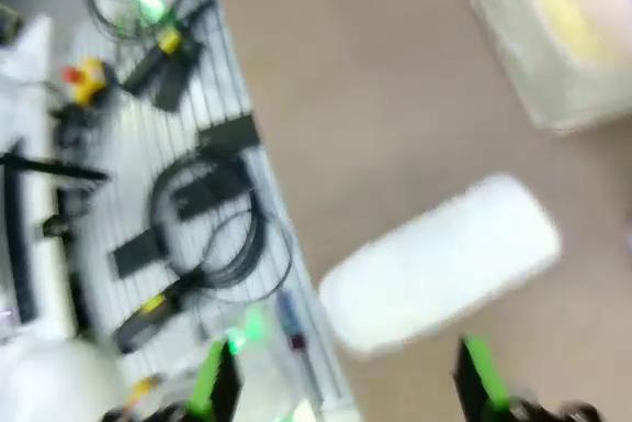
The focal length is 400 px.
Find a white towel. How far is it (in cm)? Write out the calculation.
Position in the image: (439, 264)
Opposite edges: (331, 327), (543, 209)
Span in pixels = sqrt((543 - 331)^2 + (327 - 209)^2) = 243 px
Physical span: about 21.4 cm
Distance = focal length * physical span / span in pixels = 400 * 21.4 / 243 = 35.2 cm
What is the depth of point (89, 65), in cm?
64.8
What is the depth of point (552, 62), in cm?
26.5
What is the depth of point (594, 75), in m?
0.239
